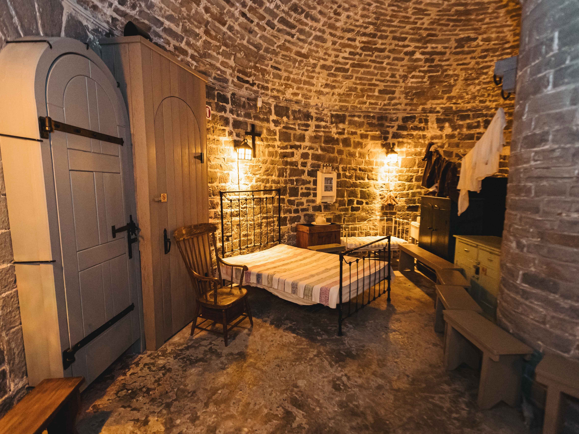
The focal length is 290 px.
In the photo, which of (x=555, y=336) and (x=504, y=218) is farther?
(x=504, y=218)

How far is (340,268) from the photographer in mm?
3032

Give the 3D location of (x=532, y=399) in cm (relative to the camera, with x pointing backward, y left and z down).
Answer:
(-213, -182, 137)

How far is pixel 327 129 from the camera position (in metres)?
5.92

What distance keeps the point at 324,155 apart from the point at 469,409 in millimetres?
4726

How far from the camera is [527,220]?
2185 mm

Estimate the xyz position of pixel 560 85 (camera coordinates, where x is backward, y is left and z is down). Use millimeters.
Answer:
(-1952, -1859, -901)

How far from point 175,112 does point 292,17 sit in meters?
2.21

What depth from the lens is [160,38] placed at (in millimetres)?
3095

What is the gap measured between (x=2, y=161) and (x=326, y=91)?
4902 millimetres

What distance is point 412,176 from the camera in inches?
252

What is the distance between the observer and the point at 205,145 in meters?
3.56

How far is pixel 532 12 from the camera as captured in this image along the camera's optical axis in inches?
86.1

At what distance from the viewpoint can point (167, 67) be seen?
2.81 metres

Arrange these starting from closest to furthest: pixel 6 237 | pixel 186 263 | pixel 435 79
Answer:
1. pixel 6 237
2. pixel 186 263
3. pixel 435 79

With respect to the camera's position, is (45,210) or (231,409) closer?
(45,210)

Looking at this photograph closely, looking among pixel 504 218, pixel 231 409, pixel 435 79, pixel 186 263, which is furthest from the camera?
pixel 435 79

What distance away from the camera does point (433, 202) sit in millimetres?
5045

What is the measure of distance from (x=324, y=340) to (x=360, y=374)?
616 millimetres

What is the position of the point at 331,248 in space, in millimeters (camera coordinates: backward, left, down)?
(-5307, -780, 582)

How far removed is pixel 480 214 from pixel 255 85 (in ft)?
13.4

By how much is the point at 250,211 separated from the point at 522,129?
3.71 meters

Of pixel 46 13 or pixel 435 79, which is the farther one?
pixel 435 79
